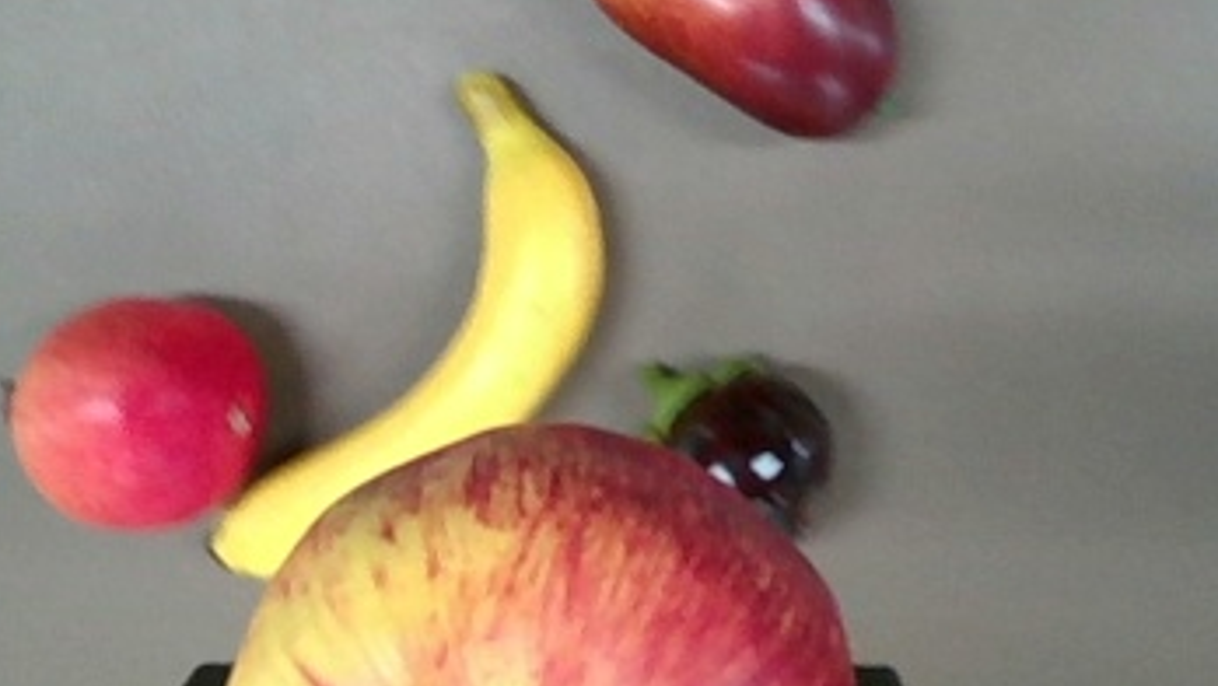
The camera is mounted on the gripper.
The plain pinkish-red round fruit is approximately 0.078 metres in width.
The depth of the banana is 0.432 metres.
